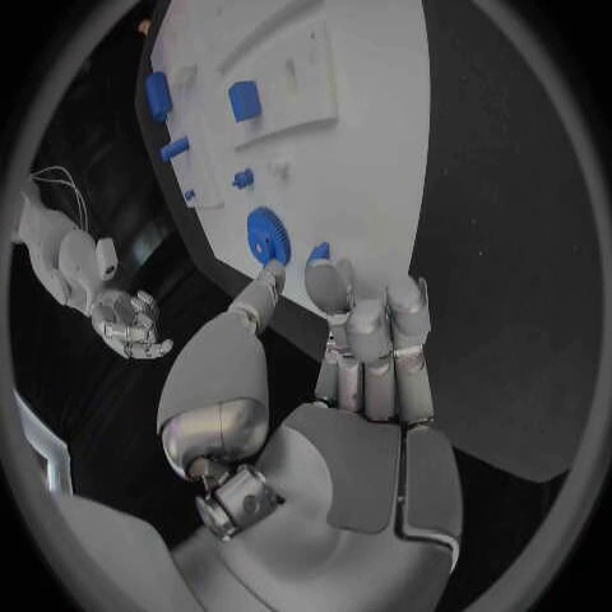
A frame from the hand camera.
(1) Depth estimate for the blue gear at pixel (269, 236), please.
Solution: It's roughly 16.8 centimeters from the lens.
(2) Give me the depth of pixel (200, 171).
Solution: I'd say 18.4 centimeters.
(3) Pixel (459, 372) — depth?
Solution: 13.1 centimeters, roughly.
(4) What's the depth of pixel (421, 223) in this frame?
Solution: Around 9.4 centimeters.
(5) hey which is further back, pixel (353, 162) or pixel (352, 227)
Solution: Looks like pixel (352, 227).
